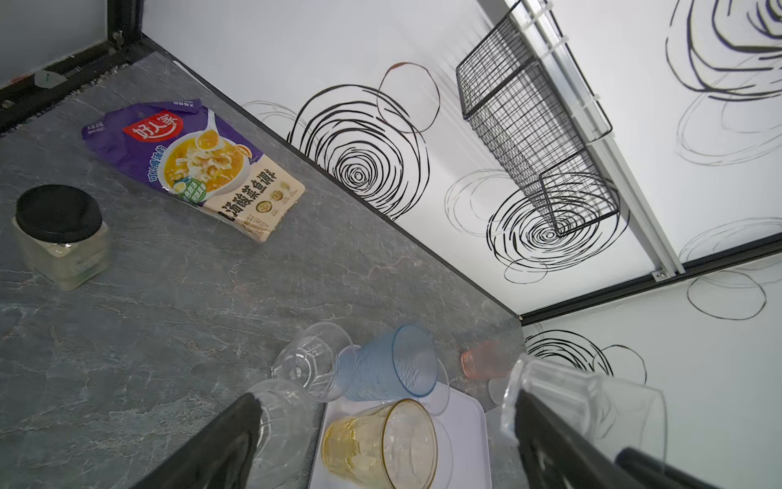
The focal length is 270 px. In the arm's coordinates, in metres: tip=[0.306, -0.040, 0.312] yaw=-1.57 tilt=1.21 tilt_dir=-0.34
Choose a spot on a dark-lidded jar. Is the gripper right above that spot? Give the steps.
Dark-lidded jar: pixel (63, 253)
Where the gripper would land: (192, 435)
Offset right in the picture: about -0.146 m
Offset up in the picture: about 0.110 m
Picture right, in the arm's axes = (cos(yaw), sin(yaw)) = (cos(-1.57), sin(-1.57)) = (0.001, -1.000)
Picture up, in the arm's axes = (-sin(yaw), cos(yaw)) = (1.000, 0.001)
Move = offset right * picture right + offset up * picture up = -0.146 * (0.001, -1.000) + 0.110 * (1.000, 0.001) = (0.110, 0.146) m
Target = tip + move = (0.306, -0.040) + (0.110, 0.146) = (0.416, 0.106) m
Length of the move = sqrt(0.110^2 + 0.146^2) = 0.183 m
Lined up (within 0.02 m)? 0.183 >= 0.02, so no
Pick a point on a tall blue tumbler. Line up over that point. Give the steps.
Tall blue tumbler: pixel (389, 381)
Where the gripper would land: (192, 435)
Offset right in the picture: about 0.163 m
Offset up in the picture: about 0.050 m
Picture right, in the arm's axes = (cos(yaw), sin(yaw)) = (cos(-1.57), sin(-1.57)) = (0.001, -1.000)
Picture up, in the arm's axes = (-sin(yaw), cos(yaw)) = (1.000, 0.001)
Move = offset right * picture right + offset up * picture up = 0.163 * (0.001, -1.000) + 0.050 * (1.000, 0.001) = (0.050, -0.163) m
Target = tip + move = (0.306, -0.040) + (0.050, -0.163) = (0.356, -0.203) m
Length of the move = sqrt(0.050^2 + (-0.163)^2) = 0.170 m
Already lined up (within 0.02 m)? 0.170 >= 0.02, so no
